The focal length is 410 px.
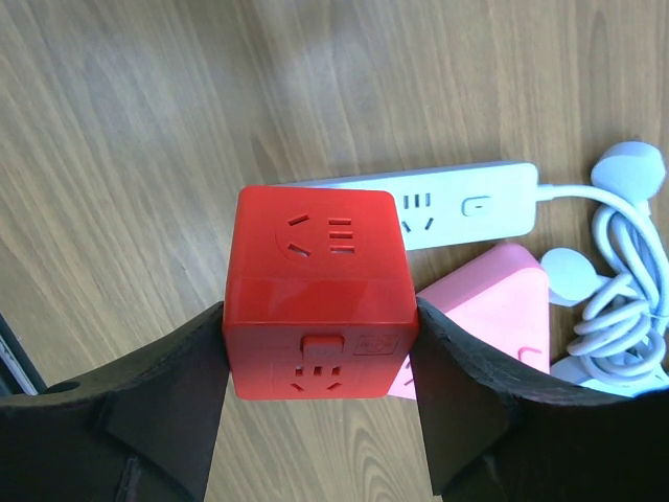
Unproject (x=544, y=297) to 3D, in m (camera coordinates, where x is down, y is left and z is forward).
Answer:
(0.025, -0.122, 0.241)

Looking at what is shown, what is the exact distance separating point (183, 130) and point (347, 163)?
0.095 meters

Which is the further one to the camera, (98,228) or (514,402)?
(98,228)

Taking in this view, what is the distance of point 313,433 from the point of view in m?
0.309

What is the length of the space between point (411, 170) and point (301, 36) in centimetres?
9.6

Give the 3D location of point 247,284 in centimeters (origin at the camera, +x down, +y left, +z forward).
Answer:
(0.9, 2.7, 12.3)

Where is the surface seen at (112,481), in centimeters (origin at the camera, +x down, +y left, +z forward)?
(3.8, 3.7, 6.8)

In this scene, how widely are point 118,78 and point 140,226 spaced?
8.1 centimetres

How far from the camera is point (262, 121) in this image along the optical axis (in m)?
0.234

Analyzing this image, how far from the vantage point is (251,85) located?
0.227m

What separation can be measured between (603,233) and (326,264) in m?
0.225

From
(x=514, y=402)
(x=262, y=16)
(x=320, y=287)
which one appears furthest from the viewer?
(x=262, y=16)

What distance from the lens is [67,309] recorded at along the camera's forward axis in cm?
25.2

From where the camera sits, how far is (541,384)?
7.3 cm

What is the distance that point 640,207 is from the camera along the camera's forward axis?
0.255m

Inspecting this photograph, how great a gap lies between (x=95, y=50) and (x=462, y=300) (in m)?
0.240

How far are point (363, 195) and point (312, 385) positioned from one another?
0.072m

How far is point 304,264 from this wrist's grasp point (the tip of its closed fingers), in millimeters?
25

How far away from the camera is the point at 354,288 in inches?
4.99

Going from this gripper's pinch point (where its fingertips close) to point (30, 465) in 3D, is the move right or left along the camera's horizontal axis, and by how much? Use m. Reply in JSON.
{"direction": "left", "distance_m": 0.035}

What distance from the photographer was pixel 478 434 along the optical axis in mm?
76

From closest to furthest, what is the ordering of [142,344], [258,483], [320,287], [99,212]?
[320,287]
[99,212]
[142,344]
[258,483]

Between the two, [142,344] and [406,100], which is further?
[142,344]

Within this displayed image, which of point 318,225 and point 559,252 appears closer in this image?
point 318,225

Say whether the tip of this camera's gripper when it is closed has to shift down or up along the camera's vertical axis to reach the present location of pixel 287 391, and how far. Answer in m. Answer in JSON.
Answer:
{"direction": "down", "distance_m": 0.031}

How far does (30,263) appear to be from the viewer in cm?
24.1

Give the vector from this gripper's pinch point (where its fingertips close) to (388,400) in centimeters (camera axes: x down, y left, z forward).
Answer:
(9.0, -4.4, 16.0)
